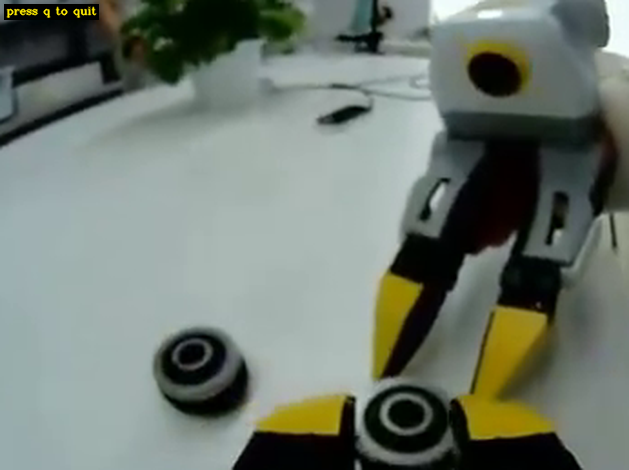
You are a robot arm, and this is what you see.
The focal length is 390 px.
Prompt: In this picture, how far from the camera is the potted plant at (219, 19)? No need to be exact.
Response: Approx. 23 inches.

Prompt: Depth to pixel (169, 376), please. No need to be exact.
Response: Approx. 6 inches.

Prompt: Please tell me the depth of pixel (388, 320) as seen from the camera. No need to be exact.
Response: Approx. 6 inches.

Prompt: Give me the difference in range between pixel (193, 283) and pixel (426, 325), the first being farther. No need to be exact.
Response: Approx. 3 inches.

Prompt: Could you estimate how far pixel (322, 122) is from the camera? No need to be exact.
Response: Approx. 21 inches.

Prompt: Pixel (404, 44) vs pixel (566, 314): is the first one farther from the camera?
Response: Yes.

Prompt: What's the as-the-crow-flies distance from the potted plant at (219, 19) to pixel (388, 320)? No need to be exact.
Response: Approx. 25 inches.

